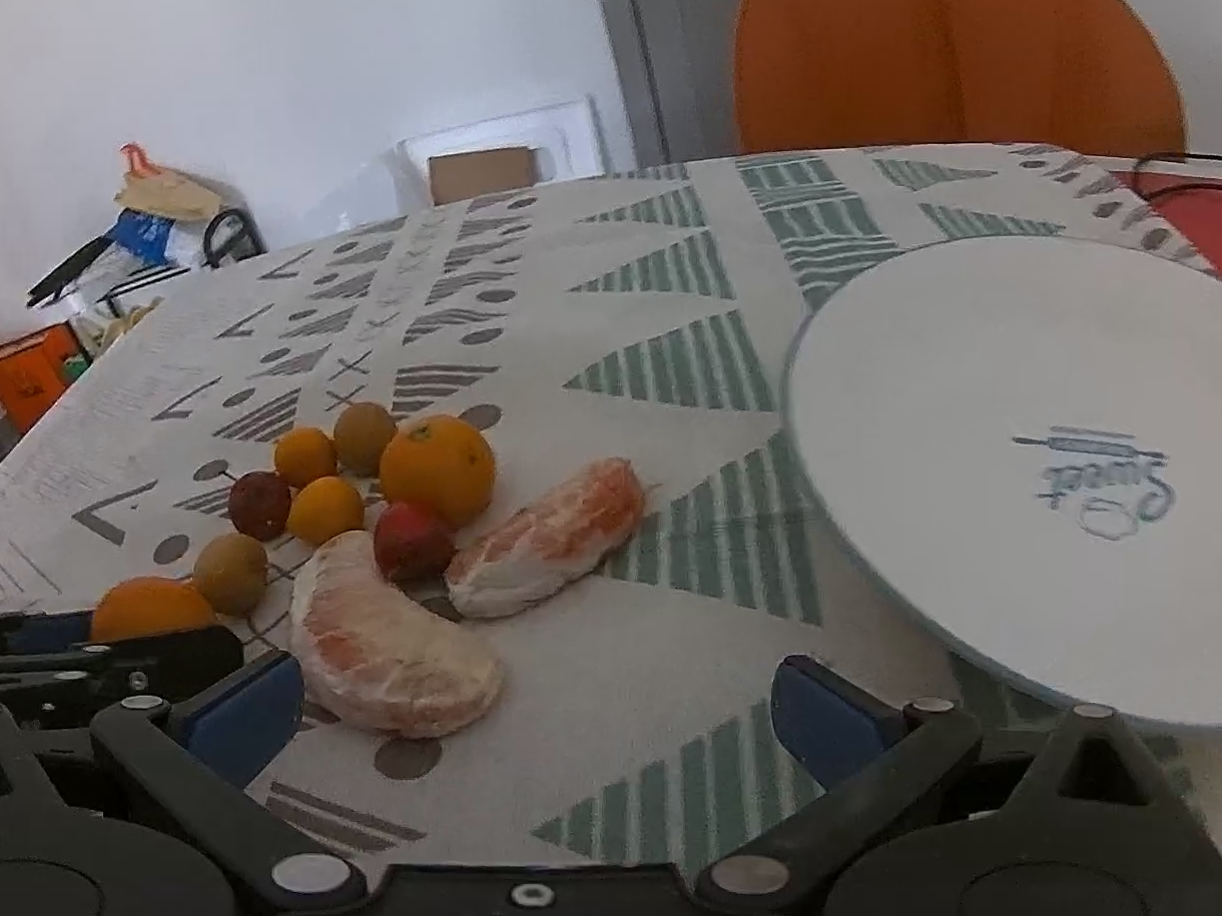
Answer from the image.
**Question:** Is the small orange at [436, 463] over 8 cm across?
1) Yes
2) No
**Answer:** 2

**Question:** Across the image, toward the large orange at [140, 607], which way does the white plate at [1059, 439] need to go? Left or right?
1) left
2) right
**Answer:** 1

**Question:** Hey, in this wrist-cam shot, is the small orange at [436, 463] down or up from the large orange at [140, 607]?
1) up
2) down
**Answer:** 1

**Question:** Someone wants to drag the white plate at [1059, 439] to the small orange at [436, 463]. Do they drag it right or left in the picture?
1) right
2) left
**Answer:** 2

**Question:** Ignoring horizontal offset, is the large orange at [140, 607] down or up from the white plate at [1059, 439] in the frame?
1) down
2) up
**Answer:** 1

